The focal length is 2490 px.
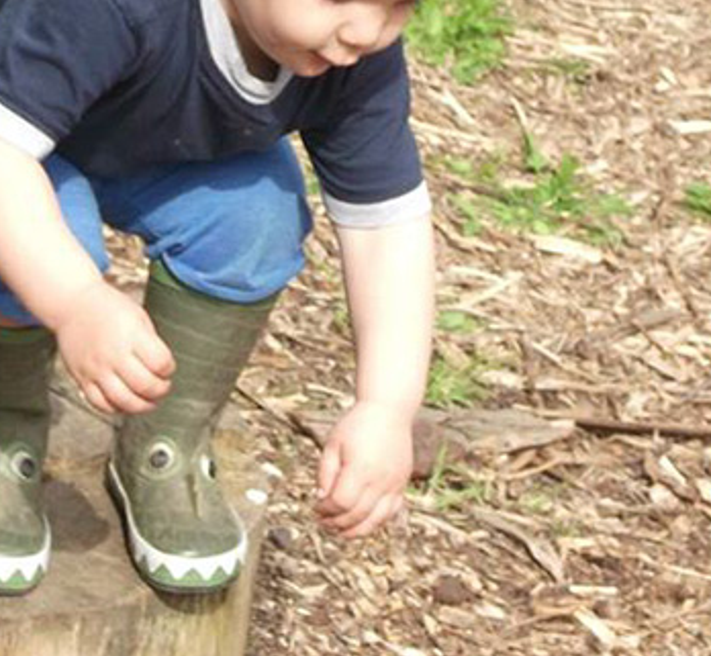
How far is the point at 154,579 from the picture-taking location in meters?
3.45

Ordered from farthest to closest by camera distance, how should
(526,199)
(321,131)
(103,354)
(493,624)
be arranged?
1. (526,199)
2. (493,624)
3. (321,131)
4. (103,354)

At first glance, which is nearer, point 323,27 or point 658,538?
point 323,27

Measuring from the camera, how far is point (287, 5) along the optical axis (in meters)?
2.95

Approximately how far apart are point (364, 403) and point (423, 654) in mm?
1086

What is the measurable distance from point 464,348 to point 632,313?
1.47 feet

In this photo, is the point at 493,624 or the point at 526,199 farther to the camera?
the point at 526,199

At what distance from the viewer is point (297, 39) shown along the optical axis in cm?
295

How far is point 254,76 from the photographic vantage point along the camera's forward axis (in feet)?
10.3

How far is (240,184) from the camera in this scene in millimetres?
3311

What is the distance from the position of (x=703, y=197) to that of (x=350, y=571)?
1797mm

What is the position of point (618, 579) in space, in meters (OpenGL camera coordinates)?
(0.47, -0.45, -4.50)

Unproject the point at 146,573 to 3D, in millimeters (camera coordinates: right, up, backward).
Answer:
(-291, -341, -3462)

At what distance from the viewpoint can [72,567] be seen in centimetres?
349

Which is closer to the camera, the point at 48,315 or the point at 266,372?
the point at 48,315

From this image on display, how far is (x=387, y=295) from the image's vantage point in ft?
10.9

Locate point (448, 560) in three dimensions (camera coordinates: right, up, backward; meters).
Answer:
(0.17, -0.41, -4.44)

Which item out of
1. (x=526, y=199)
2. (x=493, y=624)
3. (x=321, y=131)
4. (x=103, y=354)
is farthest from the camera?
(x=526, y=199)

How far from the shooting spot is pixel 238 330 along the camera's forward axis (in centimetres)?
341

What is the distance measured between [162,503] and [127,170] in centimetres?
51

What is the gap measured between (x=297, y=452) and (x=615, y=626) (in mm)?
669

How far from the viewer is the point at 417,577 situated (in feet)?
14.4

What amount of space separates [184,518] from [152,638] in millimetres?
176
